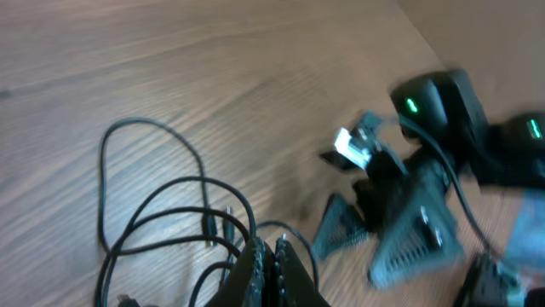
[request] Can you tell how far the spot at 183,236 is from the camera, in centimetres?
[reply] 31.6 cm.
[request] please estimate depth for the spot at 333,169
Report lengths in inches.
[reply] 18.0 in.
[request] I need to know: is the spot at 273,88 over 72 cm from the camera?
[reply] No.
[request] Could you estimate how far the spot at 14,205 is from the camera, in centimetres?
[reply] 26.0 cm.
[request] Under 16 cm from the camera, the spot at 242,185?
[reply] No.
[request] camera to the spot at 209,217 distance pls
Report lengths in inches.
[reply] 13.3 in.
